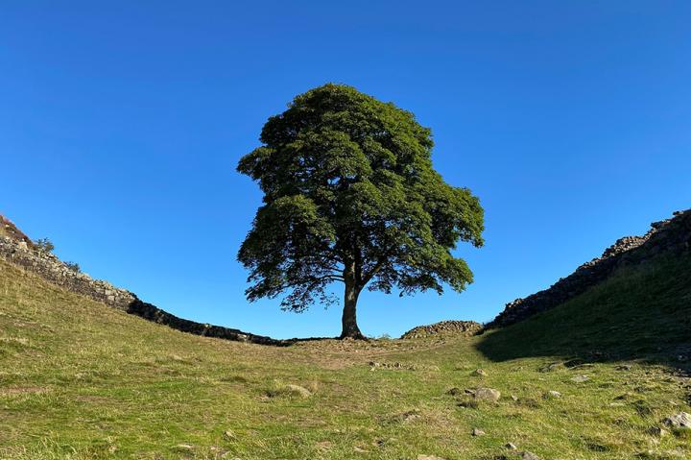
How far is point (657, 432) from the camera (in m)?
9.312
